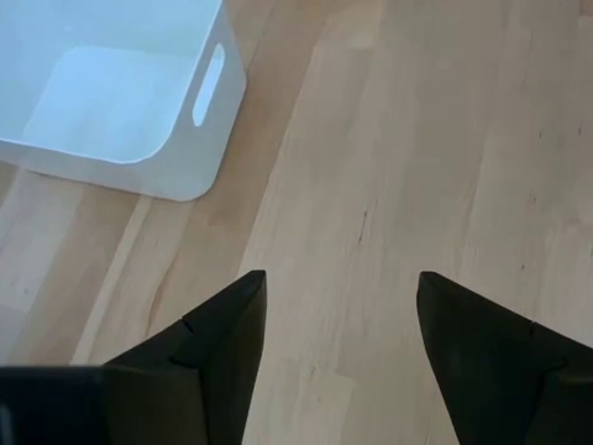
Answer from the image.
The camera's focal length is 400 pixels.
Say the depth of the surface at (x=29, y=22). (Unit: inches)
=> 12.7 inches
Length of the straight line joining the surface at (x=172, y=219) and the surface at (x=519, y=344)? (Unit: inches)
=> 10.4 inches
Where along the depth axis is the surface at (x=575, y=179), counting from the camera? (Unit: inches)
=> 10.2 inches
